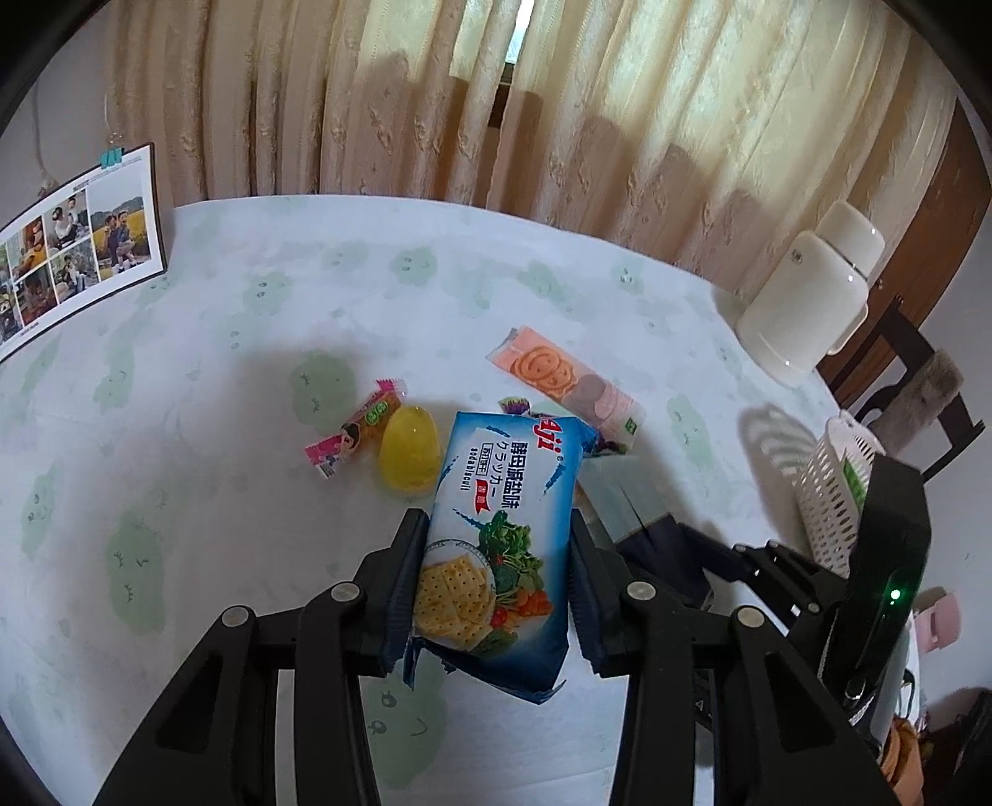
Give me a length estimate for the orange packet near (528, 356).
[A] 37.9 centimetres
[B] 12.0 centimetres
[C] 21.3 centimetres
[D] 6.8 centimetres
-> B
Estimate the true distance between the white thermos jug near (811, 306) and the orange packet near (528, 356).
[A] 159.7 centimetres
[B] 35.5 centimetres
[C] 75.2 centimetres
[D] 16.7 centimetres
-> B
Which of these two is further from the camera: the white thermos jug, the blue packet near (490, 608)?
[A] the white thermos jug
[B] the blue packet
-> A
